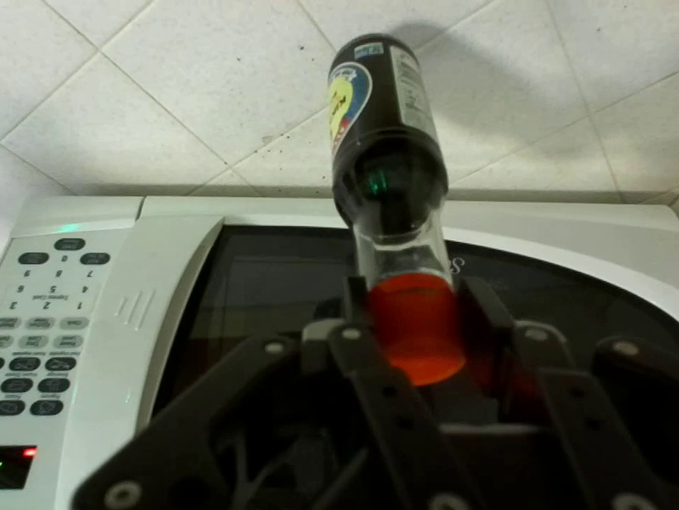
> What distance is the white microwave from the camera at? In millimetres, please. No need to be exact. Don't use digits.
Two hundred eighty-nine millimetres.
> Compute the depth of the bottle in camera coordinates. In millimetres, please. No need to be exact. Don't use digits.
Two hundred millimetres.
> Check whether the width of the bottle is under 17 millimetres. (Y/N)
N.
